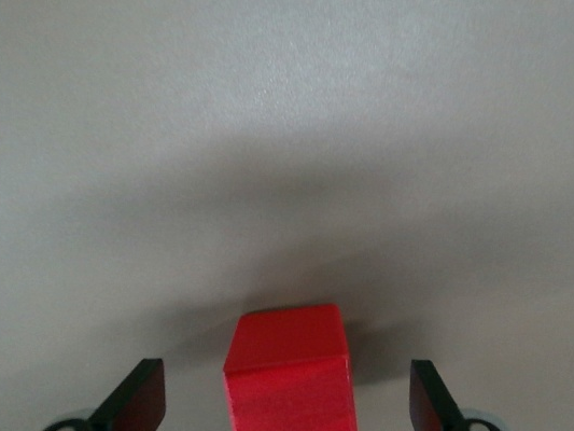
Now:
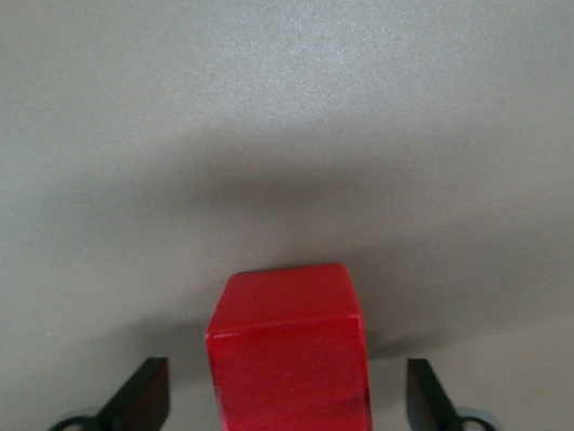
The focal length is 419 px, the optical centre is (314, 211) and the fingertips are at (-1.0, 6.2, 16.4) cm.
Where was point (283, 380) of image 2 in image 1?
[285, 409]
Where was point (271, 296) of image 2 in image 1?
[276, 338]
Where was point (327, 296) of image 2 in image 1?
[322, 339]
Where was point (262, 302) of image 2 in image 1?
[267, 343]
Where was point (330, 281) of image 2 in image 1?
[324, 323]
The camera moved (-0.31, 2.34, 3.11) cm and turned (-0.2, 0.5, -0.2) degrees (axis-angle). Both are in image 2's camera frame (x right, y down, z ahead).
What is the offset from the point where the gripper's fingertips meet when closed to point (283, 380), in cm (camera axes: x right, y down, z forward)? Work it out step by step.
Match in image 1: (285, 409)
Lens distortion: small
With the camera's turn undone = (285, 409) rotated by (0.2, -0.5, 0.2) degrees = (281, 407)
Disparity in y = 407 − 380 = 27 px
Pixels from centre = 407 − 211 = 196 px
Depth = (focal length × move down − pixels from centre × move ahead) ÷ disparity = (419 × 2.34 − 196 × 3.11) ÷ 27 = (980.46 − 609.56) ÷ 27 = 370.9 ÷ 27 = 13.7 cm
Right of the camera = (x − centre x) × depth ÷ focal length = (283 − 314) × 13.7 ÷ 419 = -1.0 cm
Down from the camera = (y − centre y) × depth ÷ focal length = (380 − 211) × 13.7 ÷ 419 = 5.5 cm
Offset = (right, down, depth) − fingertips = (-1.0, 5.5, 13.7) − (-1.0, 6.2, 16.4) = (0.0, -0.7, -2.7) cm
Between the fingers? maybe
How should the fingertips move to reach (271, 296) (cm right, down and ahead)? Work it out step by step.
Match in image 1: (276, 338)
Lens distortion: small
With the camera's turn undone = (276, 338) rotated by (0.2, -0.5, 0.2) degrees = (272, 336)
Disparity in y = 336 − 296 = 40 px
Pixels from centre = 336 − 211 = 125 px
Depth = (focal length × move down − pixels from centre × move ahead) ÷ disparity = (419 × 2.34 − 125 × 3.11) ÷ 40 = (980.46 − 388.75) ÷ 40 = 591.71 ÷ 40 = 14.8 cm
Right of the camera = (x − centre x) × depth ÷ focal length = (271 − 314) × 14.8 ÷ 419 = -1.5 cm
Down from the camera = (y − centre y) × depth ÷ focal length = (296 − 211) × 14.8 ÷ 419 = 3.0 cm
Offset = (right, down, depth) − fingertips = (-1.5, 3.0, 14.8) − (-1.0, 6.2, 16.4) = (-0.5, -3.2, -1.6) cm
Between the fingers? no
